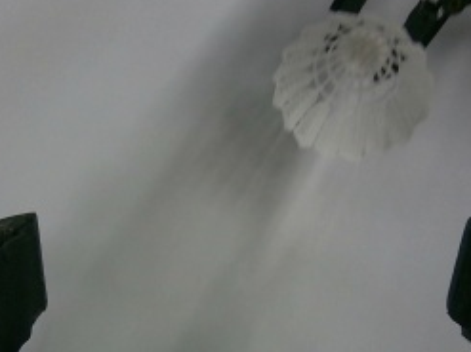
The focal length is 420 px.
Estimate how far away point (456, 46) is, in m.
0.33
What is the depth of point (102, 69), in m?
0.29
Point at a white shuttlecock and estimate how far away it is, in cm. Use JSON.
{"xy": [351, 75], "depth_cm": 17.9}
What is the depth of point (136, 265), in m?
0.24
